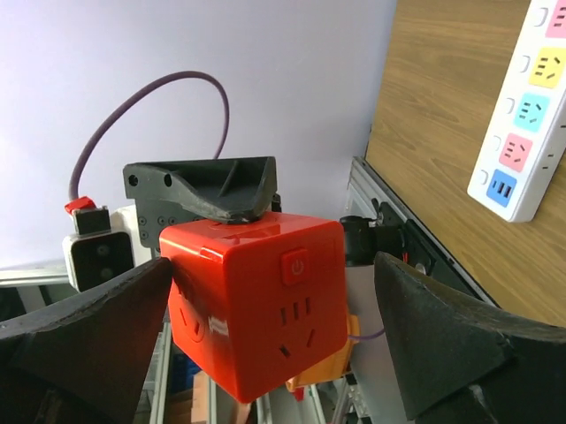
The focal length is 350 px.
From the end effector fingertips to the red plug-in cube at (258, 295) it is 3 centimeters.
